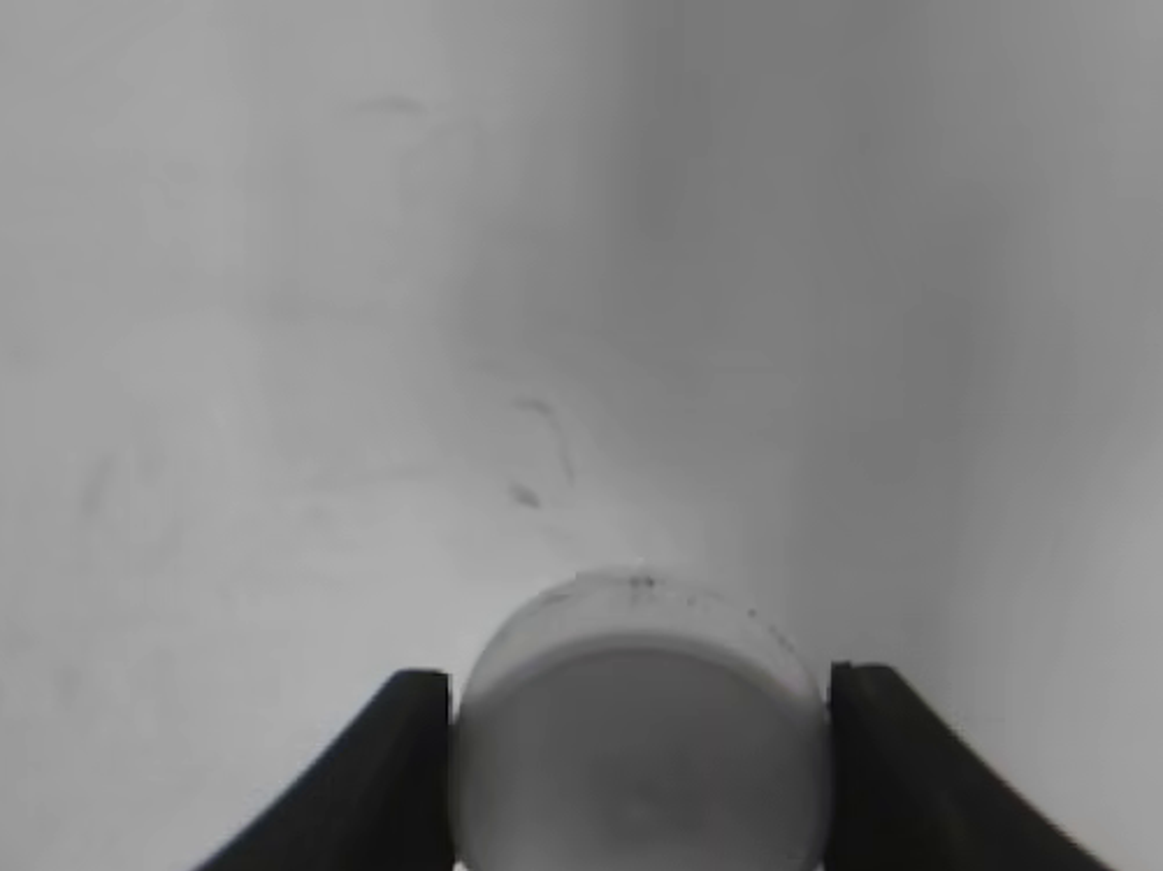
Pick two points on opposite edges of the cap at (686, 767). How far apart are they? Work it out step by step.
Real size ≈ 3.7 cm
Endpoints: (451, 767), (829, 767)
Size in pixels = 829 − 451 = 378 px
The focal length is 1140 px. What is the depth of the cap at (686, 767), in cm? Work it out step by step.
Distance from the camera = focal length × real size / size in pixels = 1140 × 3.7 / 378 = 11.2 cm
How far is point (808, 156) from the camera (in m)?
0.167
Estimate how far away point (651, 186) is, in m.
0.168
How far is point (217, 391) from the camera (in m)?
0.176
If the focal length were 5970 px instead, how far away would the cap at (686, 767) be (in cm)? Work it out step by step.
Distance from the camera = focal length × real size / size in pixels = 5970 × 3.7 / 378 = 58.4 cm
